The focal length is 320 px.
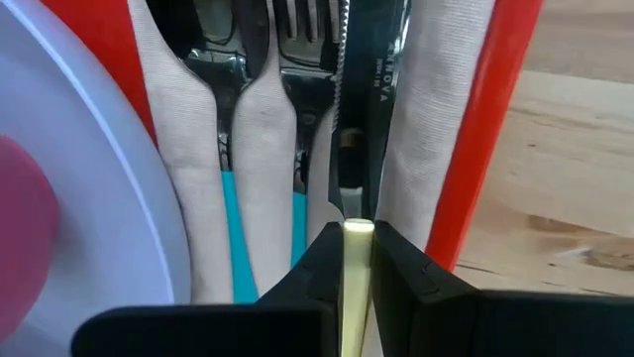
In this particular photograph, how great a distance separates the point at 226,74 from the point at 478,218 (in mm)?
102

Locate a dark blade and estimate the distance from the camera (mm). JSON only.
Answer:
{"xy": [359, 89], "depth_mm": 95}

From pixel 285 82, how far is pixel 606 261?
0.394 feet

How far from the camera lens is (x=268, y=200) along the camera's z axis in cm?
12.5

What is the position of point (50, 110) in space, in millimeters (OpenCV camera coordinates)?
(-131, -33, 152)

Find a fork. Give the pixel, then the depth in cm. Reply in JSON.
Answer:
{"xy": [311, 50], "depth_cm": 9.9}

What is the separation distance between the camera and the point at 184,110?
0.400 ft

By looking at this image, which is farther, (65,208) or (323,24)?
(65,208)

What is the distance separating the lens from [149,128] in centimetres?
13.5

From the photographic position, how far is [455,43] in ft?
0.243

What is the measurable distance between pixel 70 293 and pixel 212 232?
0.140m

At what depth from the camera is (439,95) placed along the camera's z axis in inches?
3.15

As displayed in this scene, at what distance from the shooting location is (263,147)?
118 mm

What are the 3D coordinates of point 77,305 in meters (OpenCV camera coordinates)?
(-0.158, 0.081, 0.205)

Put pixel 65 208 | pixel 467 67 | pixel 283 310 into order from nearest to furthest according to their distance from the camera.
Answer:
pixel 283 310 < pixel 467 67 < pixel 65 208

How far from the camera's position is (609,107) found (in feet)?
0.293

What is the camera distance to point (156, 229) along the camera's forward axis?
0.376 feet

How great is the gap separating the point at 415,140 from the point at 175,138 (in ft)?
0.306

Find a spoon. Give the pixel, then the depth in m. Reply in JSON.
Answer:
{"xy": [213, 30], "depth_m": 0.105}

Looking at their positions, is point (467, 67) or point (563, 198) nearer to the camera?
point (467, 67)
